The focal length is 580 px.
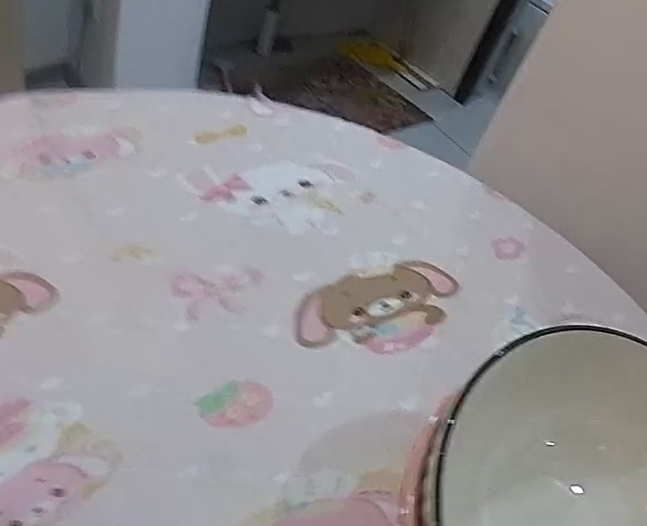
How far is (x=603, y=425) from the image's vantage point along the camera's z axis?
0.165m

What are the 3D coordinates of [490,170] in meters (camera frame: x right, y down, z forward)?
(0.163, -0.096, 0.561)

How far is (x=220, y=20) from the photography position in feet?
6.119

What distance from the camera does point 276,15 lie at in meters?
1.900

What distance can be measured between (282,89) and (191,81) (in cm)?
41.3

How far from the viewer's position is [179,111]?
372mm

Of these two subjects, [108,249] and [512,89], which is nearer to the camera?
[108,249]

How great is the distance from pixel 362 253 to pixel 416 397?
0.090 meters

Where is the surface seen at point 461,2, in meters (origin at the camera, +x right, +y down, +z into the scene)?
(0.447, -0.954, 1.890)

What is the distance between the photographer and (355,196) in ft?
1.134

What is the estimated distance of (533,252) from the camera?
13.73 inches

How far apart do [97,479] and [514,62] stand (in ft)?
7.633

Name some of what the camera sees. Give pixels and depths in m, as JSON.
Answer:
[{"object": "pink cartoon tablecloth", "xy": [249, 270], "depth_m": 0.285}]

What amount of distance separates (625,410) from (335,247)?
0.590ft

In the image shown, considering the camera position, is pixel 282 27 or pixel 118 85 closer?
pixel 118 85

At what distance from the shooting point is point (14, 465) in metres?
0.191

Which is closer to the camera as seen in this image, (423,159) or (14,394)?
(14,394)

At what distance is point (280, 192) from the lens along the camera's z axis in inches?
13.13
